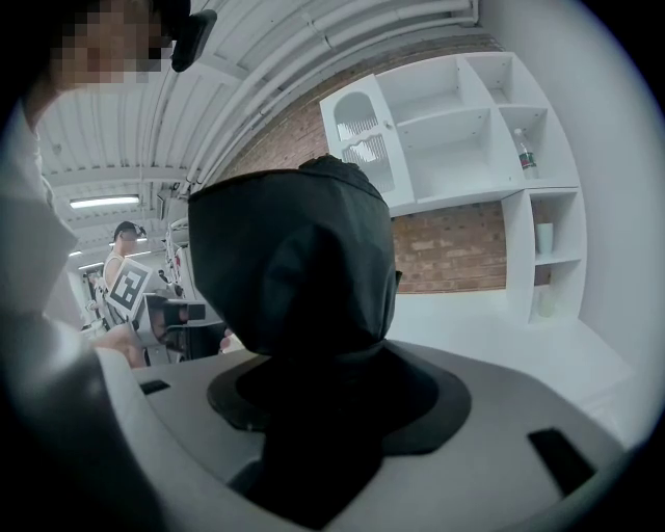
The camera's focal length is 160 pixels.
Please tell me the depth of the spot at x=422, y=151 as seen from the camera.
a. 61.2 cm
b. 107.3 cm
a.
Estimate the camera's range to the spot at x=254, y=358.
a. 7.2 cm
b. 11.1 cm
a.
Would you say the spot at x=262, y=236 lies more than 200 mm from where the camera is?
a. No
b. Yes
a.
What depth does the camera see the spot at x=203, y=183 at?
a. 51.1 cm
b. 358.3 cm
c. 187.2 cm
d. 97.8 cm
c.
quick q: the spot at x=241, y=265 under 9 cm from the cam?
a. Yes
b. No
a.
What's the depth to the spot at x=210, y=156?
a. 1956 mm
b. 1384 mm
b.
